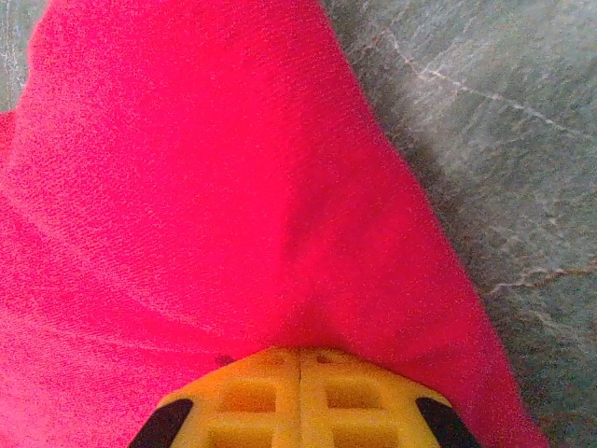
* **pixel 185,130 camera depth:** 0.070 m
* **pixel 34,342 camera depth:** 0.107 m
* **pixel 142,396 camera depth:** 0.102 m
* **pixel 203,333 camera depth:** 0.084 m
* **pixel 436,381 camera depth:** 0.066 m
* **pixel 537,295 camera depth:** 0.068 m
